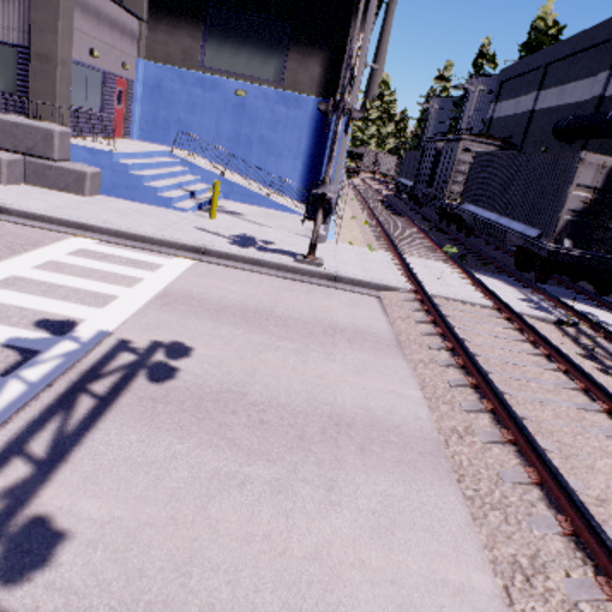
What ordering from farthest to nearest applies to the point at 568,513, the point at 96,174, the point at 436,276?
the point at 96,174 → the point at 436,276 → the point at 568,513

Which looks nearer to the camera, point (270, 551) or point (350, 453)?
point (270, 551)

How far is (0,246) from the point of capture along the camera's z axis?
11.1 m

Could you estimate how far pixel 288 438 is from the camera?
6003 millimetres

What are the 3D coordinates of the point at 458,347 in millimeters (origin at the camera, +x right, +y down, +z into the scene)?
(2663, 755, 9570)

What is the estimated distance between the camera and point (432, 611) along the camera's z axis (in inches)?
155

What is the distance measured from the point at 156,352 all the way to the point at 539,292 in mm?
12953

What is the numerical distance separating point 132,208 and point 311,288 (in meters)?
7.22

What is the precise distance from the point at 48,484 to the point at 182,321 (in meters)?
4.65

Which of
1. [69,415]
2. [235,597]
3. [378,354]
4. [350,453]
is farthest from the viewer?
[378,354]

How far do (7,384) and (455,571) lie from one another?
16.2ft

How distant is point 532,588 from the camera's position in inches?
168

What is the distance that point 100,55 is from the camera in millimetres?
22092

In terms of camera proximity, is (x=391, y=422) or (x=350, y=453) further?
(x=391, y=422)

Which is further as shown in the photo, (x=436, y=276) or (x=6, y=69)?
(x=6, y=69)

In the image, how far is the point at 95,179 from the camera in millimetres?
17462

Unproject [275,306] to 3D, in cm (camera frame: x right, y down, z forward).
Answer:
(-61, 4, 1088)

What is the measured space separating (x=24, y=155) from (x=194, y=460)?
1508cm

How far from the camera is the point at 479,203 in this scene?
2518 cm

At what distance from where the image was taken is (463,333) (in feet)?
36.0

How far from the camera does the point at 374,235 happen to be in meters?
22.6

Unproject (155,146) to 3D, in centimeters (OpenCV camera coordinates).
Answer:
(-682, -708, 2548)

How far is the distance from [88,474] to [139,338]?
3.39m
